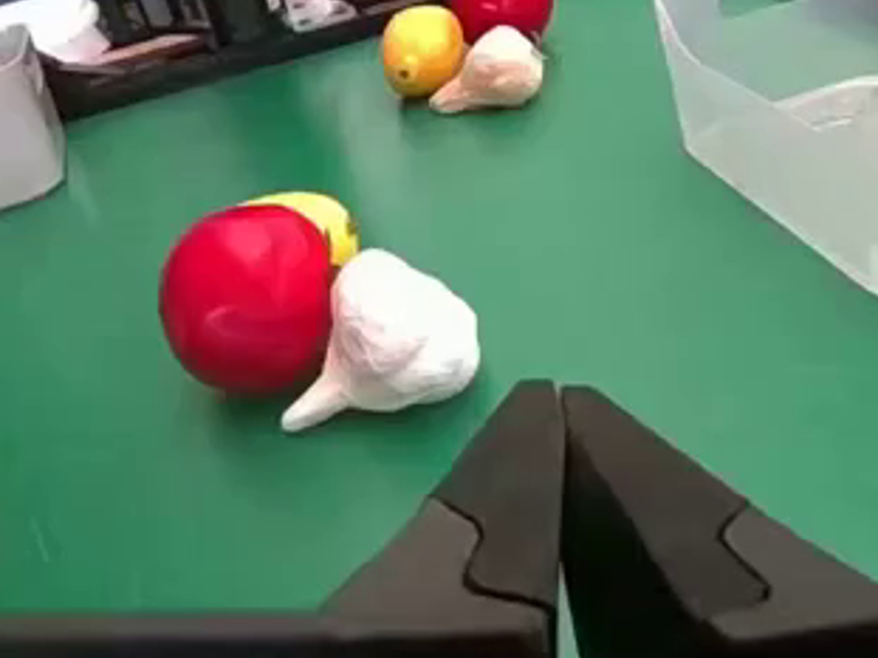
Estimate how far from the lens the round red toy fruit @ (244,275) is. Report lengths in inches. 12.3 in.
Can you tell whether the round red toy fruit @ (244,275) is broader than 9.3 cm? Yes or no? No.
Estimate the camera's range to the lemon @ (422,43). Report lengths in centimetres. 55.4 cm.
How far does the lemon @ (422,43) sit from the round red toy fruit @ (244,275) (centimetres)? 28.3 cm.
